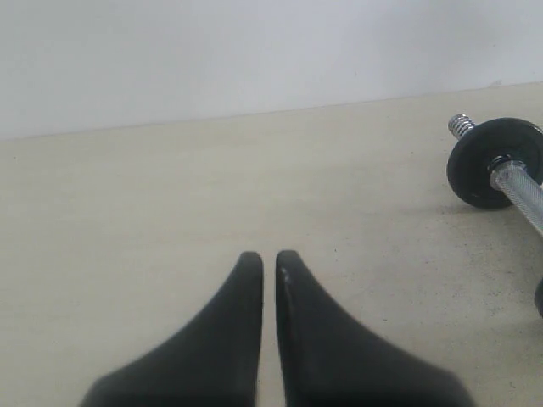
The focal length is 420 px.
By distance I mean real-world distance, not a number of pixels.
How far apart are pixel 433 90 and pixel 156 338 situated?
0.567 metres

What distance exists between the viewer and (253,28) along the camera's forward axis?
2.048 feet

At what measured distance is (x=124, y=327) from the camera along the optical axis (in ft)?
1.116

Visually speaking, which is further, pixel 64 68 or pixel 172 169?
pixel 64 68

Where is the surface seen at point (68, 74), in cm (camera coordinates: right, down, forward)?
(-31.6, -17.3, 66.0)

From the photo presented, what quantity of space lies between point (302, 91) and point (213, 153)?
0.657ft

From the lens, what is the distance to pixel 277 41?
63.5cm

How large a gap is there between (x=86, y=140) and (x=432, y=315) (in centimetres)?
54.9

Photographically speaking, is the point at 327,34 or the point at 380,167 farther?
the point at 327,34

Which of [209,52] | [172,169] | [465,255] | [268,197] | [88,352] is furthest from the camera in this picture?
[209,52]

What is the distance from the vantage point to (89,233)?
1.472 feet

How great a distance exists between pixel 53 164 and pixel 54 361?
0.346 m

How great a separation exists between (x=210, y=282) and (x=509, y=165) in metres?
0.289

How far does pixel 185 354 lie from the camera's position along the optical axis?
0.067 meters

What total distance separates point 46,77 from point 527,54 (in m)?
0.745

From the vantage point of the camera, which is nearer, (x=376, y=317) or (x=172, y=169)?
(x=376, y=317)

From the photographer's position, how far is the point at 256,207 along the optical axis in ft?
1.517

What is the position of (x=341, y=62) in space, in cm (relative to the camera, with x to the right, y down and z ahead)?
(11.2, -19.1, 65.4)

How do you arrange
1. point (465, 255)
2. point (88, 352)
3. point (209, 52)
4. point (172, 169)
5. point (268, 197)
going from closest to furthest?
point (88, 352) < point (465, 255) < point (268, 197) < point (172, 169) < point (209, 52)

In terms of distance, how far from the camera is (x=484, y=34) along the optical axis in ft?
2.061

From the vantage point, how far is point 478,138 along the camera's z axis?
382 millimetres

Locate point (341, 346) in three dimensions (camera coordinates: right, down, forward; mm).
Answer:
(12, 27, 70)

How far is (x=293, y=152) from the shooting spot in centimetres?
56.2
